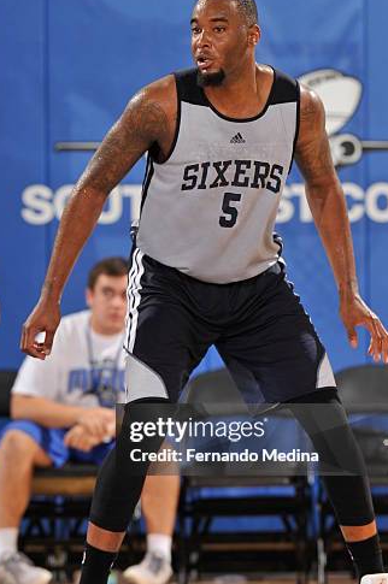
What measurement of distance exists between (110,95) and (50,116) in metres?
0.35

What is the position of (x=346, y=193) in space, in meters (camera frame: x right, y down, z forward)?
(0.83, -0.54, 15.10)

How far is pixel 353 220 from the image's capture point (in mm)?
15090

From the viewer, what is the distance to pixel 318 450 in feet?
25.6

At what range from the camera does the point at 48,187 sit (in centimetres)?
1517

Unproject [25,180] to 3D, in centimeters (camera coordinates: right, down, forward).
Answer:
(-93, -62, 1522)

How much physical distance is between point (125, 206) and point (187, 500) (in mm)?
1772

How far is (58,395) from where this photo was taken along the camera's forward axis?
13501 mm

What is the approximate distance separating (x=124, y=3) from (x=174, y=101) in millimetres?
7698

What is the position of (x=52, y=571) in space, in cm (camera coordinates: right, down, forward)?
(-71, 141, 1390)

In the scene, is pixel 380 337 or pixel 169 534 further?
pixel 169 534

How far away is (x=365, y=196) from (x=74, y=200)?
7681mm

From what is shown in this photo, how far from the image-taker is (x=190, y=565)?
45.9 feet

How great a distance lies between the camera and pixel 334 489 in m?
7.70

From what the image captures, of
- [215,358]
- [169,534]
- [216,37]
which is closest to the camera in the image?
[216,37]

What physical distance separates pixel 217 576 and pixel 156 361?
22.8 ft

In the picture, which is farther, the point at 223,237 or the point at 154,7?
the point at 154,7

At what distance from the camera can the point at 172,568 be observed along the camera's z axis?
14.2 metres

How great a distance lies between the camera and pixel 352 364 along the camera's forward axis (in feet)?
49.5

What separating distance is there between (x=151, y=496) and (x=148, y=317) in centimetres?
520

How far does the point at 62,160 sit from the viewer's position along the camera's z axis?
15.2 m

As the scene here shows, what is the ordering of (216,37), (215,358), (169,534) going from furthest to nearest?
(215,358), (169,534), (216,37)
